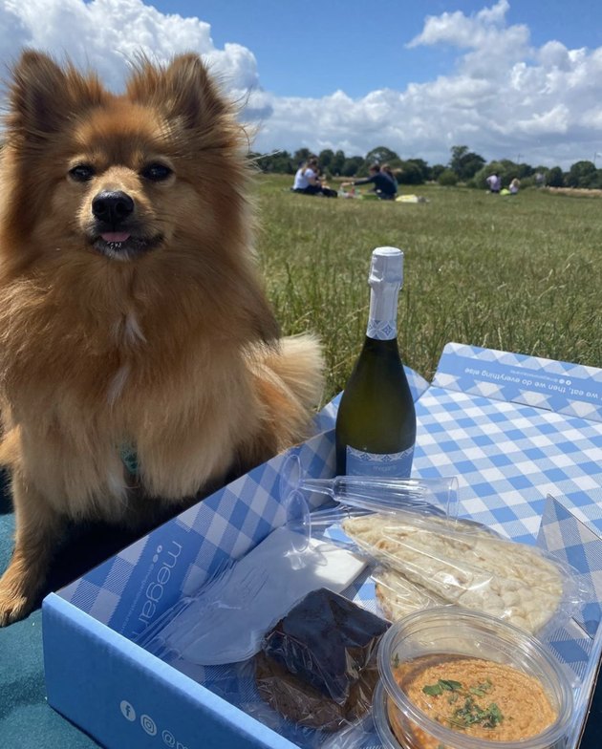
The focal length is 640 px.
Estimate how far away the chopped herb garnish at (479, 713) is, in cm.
37.2
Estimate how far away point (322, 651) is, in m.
0.437
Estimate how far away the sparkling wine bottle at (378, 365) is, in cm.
70.4
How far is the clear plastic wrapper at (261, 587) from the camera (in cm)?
53.1
